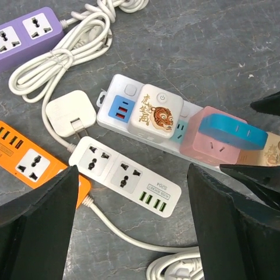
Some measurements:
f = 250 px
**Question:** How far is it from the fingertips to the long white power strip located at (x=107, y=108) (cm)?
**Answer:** I'd put it at 22 centimeters.

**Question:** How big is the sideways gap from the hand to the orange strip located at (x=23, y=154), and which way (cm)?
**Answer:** Around 15 centimeters left.

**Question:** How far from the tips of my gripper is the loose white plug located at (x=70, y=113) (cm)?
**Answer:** About 24 centimeters straight-line.

